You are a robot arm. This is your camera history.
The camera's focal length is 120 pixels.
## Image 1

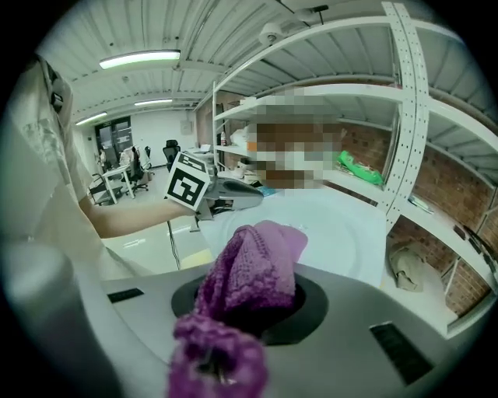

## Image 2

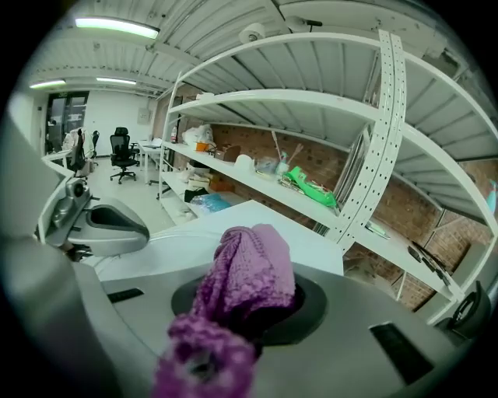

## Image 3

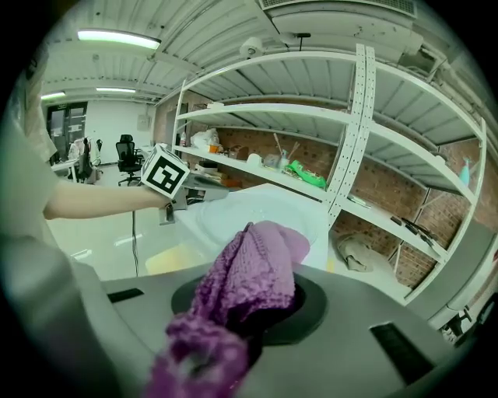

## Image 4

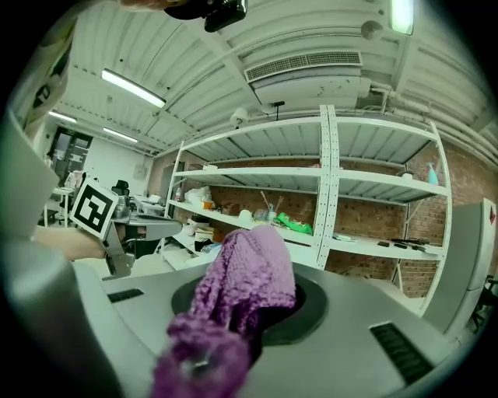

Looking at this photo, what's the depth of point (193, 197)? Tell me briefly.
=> 161.8 centimeters.
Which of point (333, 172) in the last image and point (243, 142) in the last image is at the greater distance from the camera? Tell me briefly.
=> Probably point (243, 142) in the last image.
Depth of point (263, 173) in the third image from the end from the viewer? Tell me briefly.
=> Roughly 68.5 centimeters from the viewpoint.
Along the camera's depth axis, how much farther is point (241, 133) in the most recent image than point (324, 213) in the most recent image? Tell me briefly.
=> By about 43.5 centimeters.
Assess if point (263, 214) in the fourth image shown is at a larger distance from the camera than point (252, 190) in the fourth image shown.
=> no
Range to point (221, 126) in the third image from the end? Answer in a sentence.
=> Point (221, 126) in the third image from the end sits about 147.4 centimeters away.
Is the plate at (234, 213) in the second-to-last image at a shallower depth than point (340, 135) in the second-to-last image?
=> yes
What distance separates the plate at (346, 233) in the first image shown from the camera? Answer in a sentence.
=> The depth is 18.8 centimeters.
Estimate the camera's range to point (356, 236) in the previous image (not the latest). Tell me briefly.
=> Depth: 71.1 centimeters.
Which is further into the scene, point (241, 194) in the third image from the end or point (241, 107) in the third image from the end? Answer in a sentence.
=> Point (241, 194) in the third image from the end is deeper.
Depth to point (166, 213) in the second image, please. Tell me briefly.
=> 153.1 centimeters.
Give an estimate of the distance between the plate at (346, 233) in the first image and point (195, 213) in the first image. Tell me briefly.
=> Somewhere around 30.0 centimeters.
